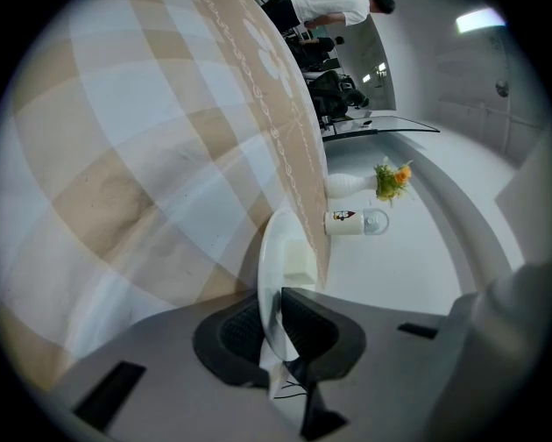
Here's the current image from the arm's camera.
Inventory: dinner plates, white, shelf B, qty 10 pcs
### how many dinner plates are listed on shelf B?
10 pcs

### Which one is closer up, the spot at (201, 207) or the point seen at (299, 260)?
the spot at (201, 207)

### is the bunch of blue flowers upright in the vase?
The flowers in the vase aren't blue, they're orange and yellow with green leaves.

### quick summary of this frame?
A sideways fisheye view of a gripper holding a white plate with a pale block by it, over a checkered cloth, with a flower vase, a printed white container and people in the background.

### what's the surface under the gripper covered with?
It's covered with a tan and white checkered cloth.

